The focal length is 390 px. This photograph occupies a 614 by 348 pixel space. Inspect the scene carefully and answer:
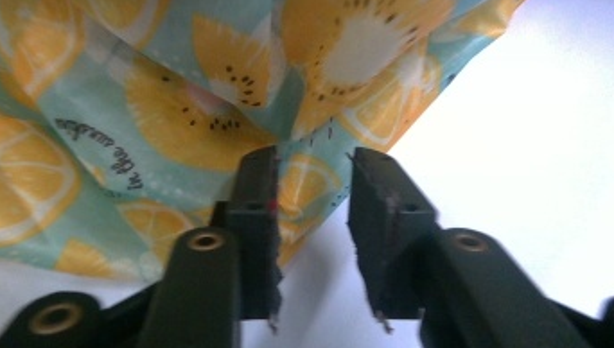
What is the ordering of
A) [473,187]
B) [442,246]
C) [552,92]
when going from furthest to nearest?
[552,92]
[473,187]
[442,246]

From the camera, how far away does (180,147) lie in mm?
115

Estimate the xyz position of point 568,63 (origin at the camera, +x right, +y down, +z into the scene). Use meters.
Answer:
(0.107, -0.046, 0.167)

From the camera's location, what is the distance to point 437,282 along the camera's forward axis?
0.222 ft

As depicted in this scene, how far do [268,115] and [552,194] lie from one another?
4.06 inches

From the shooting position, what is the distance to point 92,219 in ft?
0.353

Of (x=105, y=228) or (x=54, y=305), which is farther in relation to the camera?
(x=105, y=228)

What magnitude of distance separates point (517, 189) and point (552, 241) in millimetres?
19

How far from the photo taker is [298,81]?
0.344 feet

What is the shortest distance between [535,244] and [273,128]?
9.3cm

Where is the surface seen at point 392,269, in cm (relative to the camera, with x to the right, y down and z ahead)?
(1.6, 1.8, 7.6)

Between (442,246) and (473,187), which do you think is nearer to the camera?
(442,246)

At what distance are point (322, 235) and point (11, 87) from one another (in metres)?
0.108

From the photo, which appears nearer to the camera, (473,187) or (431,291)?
(431,291)

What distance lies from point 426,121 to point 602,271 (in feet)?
0.235

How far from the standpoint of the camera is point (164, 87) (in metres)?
0.111

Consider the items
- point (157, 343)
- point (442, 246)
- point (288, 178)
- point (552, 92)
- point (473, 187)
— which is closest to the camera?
point (157, 343)

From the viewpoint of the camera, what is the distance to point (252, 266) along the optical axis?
0.073 metres

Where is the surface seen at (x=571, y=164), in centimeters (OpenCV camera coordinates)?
(9.4, -0.4, 14.5)

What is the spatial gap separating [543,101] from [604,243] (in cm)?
5.7

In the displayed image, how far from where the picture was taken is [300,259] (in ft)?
0.392

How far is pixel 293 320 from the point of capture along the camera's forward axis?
0.367 ft

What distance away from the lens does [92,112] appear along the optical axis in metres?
0.108
